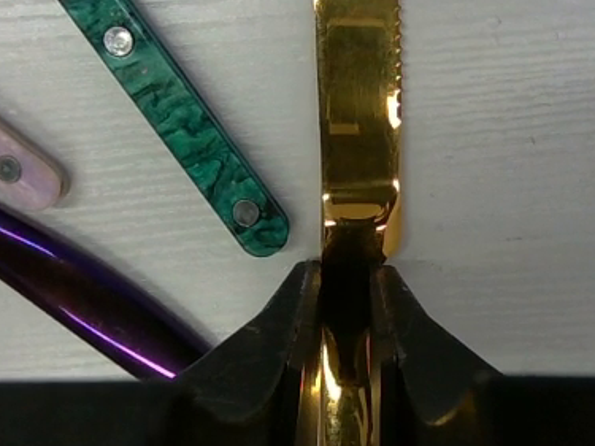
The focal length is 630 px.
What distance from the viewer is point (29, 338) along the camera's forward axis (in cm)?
16.1

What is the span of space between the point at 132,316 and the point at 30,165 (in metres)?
0.042

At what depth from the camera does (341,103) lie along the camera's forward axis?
0.451ft

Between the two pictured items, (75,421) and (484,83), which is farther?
(484,83)

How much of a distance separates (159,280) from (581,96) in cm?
10.8

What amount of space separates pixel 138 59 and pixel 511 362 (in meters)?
0.113

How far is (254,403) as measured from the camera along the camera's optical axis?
0.070m

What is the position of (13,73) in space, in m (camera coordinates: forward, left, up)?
(0.144, 0.064, 0.034)

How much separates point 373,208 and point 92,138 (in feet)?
0.219

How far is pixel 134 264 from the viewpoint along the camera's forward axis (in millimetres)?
154

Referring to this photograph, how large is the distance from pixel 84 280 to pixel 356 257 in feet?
0.211

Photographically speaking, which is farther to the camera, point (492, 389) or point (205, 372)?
point (205, 372)

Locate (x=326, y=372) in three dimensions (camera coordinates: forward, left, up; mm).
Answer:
(150, -7, -35)

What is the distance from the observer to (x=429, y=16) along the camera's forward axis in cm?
13.4

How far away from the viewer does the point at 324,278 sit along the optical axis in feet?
0.479

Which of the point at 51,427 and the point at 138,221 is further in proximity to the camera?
the point at 138,221

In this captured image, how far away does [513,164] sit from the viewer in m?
0.141

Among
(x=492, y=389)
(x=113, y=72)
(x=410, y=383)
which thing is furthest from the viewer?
(x=113, y=72)

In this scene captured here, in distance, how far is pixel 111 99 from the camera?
144 millimetres

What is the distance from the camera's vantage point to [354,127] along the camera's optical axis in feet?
0.454

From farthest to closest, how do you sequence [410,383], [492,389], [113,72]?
[113,72]
[410,383]
[492,389]

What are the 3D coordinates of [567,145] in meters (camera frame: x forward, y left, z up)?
(0.139, -0.062, 0.018)

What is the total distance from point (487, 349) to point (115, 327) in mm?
91
